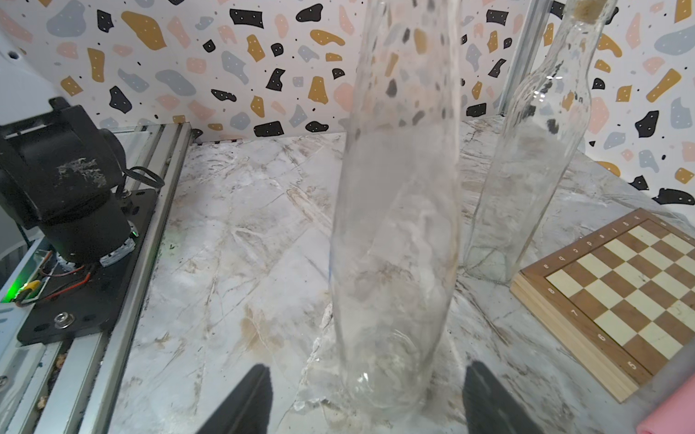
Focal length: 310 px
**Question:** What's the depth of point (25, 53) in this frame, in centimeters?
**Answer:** 50.0 cm

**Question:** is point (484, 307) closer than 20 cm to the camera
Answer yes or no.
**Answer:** No

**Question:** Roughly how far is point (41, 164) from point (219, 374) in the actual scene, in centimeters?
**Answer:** 21.3 cm

